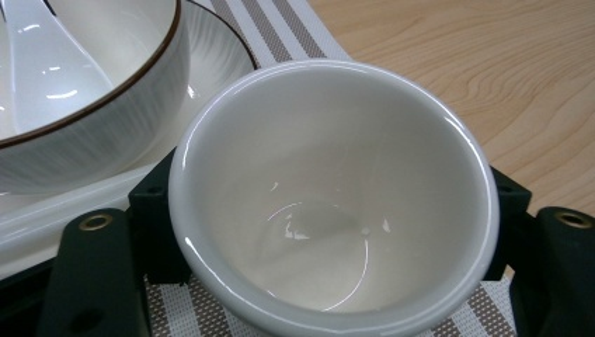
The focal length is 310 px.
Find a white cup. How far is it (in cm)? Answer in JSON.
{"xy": [333, 198], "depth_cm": 13.1}
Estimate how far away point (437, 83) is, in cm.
20.8
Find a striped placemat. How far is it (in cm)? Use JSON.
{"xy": [279, 25], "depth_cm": 22.5}
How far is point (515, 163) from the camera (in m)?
0.179
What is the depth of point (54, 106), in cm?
13.2
